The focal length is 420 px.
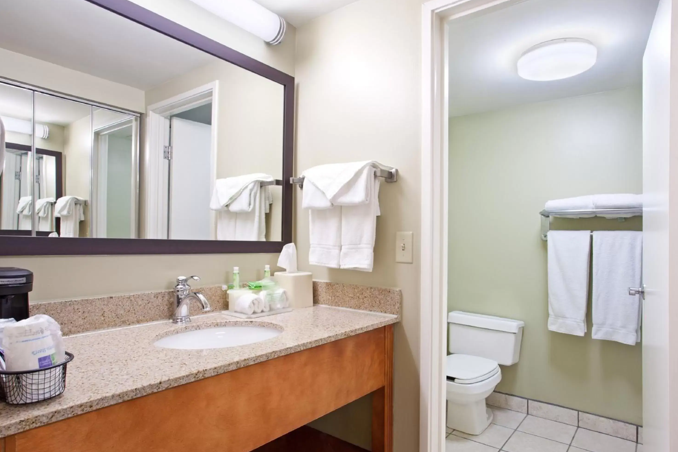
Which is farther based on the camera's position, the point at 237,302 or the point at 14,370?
the point at 237,302

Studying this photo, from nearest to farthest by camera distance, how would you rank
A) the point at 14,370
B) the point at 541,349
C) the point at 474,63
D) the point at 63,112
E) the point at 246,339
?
the point at 14,370, the point at 63,112, the point at 246,339, the point at 474,63, the point at 541,349

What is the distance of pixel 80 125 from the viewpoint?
1.24 metres

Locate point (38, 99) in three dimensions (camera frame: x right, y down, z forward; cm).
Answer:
(-85, -36, 117)

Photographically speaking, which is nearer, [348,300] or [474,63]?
[348,300]

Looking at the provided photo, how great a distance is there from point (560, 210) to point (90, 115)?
2469 millimetres

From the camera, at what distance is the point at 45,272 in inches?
45.9

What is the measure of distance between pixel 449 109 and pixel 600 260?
1408 millimetres

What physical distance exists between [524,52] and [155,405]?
7.12 feet

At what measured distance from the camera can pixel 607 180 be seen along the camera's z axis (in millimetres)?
2528

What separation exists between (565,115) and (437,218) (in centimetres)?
174

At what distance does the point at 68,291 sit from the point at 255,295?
1.93ft

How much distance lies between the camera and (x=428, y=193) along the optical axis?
4.95 feet

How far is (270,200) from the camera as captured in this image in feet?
6.06

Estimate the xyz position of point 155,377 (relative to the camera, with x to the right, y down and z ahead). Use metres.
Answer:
(-0.37, 0.30, 0.84)

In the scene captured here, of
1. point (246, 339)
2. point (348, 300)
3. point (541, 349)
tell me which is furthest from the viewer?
point (541, 349)

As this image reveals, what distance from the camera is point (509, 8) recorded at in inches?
67.7

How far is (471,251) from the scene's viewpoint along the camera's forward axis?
10.1 feet

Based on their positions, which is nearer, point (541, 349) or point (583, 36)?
point (583, 36)

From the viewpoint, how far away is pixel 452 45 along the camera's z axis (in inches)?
80.2

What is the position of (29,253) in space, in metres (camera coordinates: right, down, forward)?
(-0.84, 0.07, 1.14)

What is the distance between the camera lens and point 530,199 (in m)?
2.82

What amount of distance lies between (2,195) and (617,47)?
2.53m
